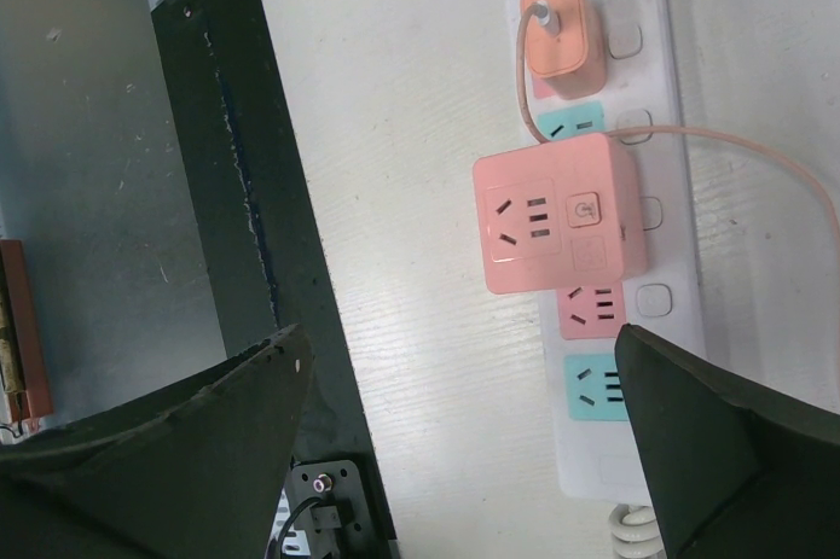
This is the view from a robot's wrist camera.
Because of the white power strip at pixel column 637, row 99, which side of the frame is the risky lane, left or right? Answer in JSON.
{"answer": "right"}
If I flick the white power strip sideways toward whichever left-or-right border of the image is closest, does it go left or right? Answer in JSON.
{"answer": "right"}
